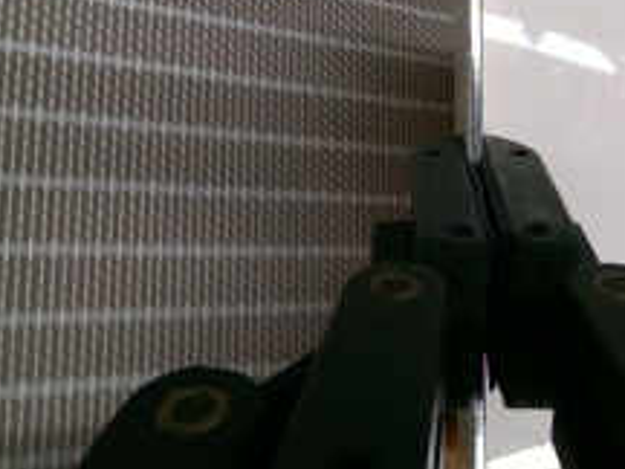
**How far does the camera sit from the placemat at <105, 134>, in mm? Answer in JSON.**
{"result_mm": 130}

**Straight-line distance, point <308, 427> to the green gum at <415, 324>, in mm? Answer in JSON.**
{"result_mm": null}

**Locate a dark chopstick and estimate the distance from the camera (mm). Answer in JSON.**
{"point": null, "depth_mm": null}

